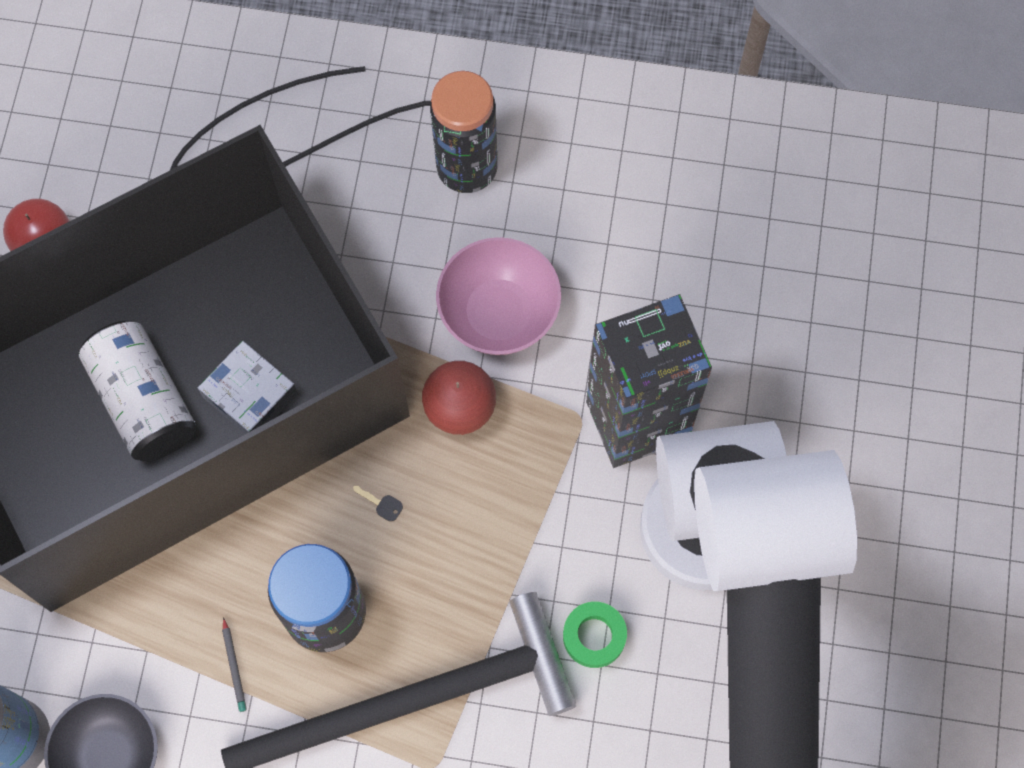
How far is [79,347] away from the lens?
5.533 feet

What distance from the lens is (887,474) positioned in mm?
1648

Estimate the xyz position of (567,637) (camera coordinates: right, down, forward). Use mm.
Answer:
(51, 231, 1581)

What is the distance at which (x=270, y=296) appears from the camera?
1.702 meters

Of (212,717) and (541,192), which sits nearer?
(212,717)

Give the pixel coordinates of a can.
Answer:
(137,390)

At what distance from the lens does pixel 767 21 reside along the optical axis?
2.313 meters

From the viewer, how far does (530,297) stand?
1.700 m

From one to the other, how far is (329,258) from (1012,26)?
1.149m

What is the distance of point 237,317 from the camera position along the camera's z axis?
1.695 meters

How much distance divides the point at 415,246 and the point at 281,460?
277mm

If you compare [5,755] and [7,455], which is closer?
[5,755]

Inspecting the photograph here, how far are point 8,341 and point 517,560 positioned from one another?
535 mm

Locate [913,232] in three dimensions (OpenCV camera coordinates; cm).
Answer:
(39.9, -15.1, 172.6)

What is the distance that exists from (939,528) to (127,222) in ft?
2.650

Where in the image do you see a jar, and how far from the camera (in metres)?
(464, 131), 1.615 metres

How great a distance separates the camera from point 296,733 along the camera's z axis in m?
1.549

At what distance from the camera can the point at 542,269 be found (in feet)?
5.521

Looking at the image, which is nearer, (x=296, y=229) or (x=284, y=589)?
(x=284, y=589)
